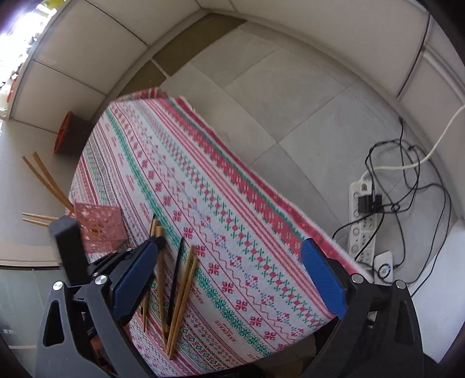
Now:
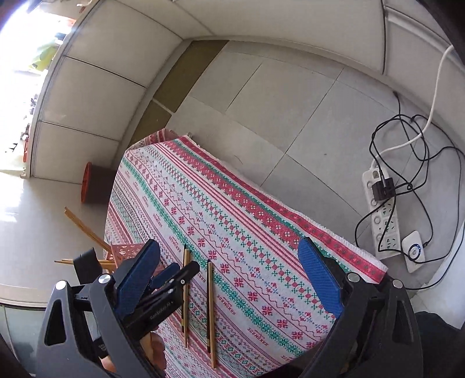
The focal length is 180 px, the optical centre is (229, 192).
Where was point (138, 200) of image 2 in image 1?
[112, 157]
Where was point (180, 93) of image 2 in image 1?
[181, 58]
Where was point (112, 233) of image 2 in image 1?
[77, 190]
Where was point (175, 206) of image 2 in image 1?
[154, 170]
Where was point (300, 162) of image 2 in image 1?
[291, 156]
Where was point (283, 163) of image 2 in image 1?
[273, 151]
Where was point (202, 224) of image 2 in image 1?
[182, 195]
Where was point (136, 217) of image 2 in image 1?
[106, 175]
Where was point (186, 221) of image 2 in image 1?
[164, 188]
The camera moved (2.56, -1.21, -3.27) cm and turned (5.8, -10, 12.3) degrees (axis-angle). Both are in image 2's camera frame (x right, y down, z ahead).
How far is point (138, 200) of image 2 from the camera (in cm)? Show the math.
Match in image 1: (112, 157)
Lens distortion: too large to triangulate
Depth by eye ≈ 41.1 cm
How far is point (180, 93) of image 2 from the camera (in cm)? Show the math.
Match in image 1: (181, 58)
Lens distortion: too large to triangulate
Depth by eye ≈ 82.4 cm
